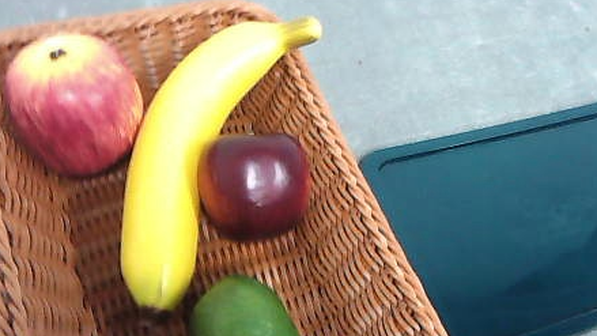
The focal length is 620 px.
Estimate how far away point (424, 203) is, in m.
0.419
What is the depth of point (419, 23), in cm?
51.8
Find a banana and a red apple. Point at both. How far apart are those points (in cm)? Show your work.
Banana: pixel (188, 112), depth ≈ 35.0 cm
Red apple: pixel (72, 94), depth ≈ 32.1 cm
Difference in the image plane ≈ 5.3 cm
Depth difference = 35.0 − 32.1 = 2.9 cm
Straight-line distance = √(difference in the image plane² + depth difference²) = √(5.3² + 2.9²) = 6.0 cm
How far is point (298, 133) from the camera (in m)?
0.378
